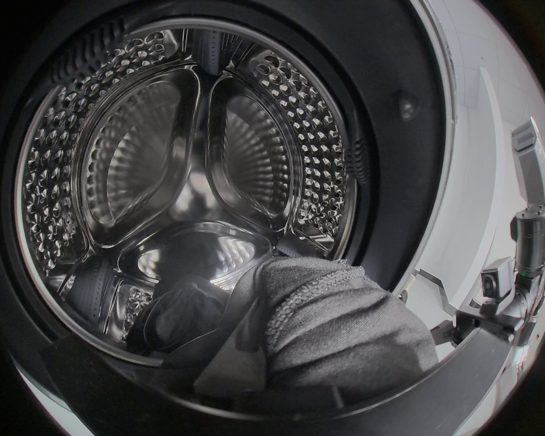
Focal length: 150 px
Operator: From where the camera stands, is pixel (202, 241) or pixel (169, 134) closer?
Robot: Pixel (169, 134).
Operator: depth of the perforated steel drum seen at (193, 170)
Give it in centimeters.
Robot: Around 22.9 cm.
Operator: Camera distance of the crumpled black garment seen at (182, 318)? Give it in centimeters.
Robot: Around 17.3 cm.
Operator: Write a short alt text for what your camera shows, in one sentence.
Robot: Grey and dark fabric items lie in the open drum of a front-loading washing machine.
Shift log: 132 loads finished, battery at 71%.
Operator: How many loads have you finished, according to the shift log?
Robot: 132 loads
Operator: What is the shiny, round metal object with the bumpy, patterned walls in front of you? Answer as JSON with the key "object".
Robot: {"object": "washing machine drum"}
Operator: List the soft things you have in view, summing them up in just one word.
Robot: Laundry
